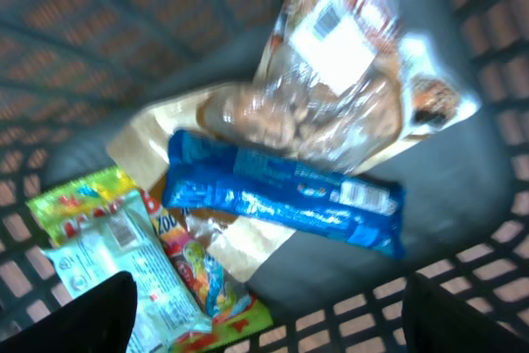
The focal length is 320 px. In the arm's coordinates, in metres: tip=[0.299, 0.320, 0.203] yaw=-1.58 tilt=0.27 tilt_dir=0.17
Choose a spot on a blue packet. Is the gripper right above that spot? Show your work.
Blue packet: pixel (237, 180)
Where the gripper would land: (273, 187)
Error right in the image ≈ -0.026 m
Error up in the image ≈ 0.006 m
Image right, in the arm's axes = (cos(yaw), sin(yaw)) = (cos(-1.58), sin(-1.58)) = (-0.009, -1.000)
Image up, in the arm's axes = (-sin(yaw), cos(yaw)) = (1.000, -0.009)
Move = error right * image right + error up * image up = -0.026 * (-0.009, -1.000) + 0.006 * (1.000, -0.009) = (0.006, 0.026) m
Goal = tip + move = (0.299, 0.320) + (0.006, 0.026) = (0.305, 0.346) m
Distance to move = sqrt(0.006^2 + 0.026^2) = 0.027 m
Lined up (within 0.02 m)? 0.027 >= 0.02, so no
